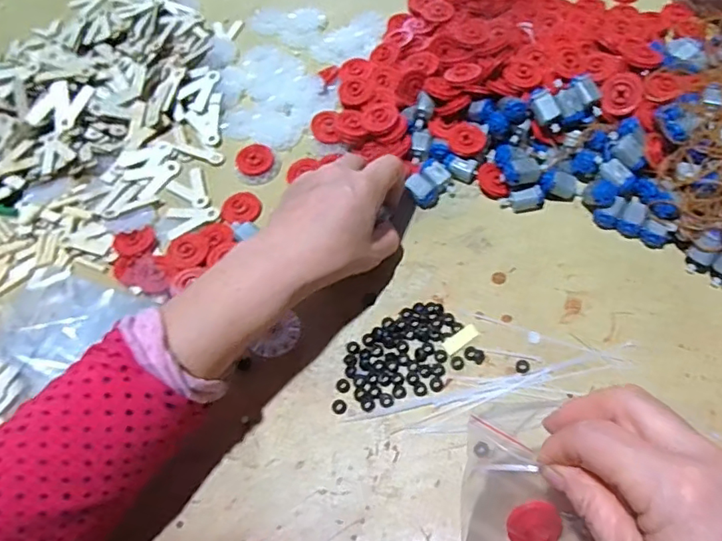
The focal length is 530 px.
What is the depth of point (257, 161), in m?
0.468
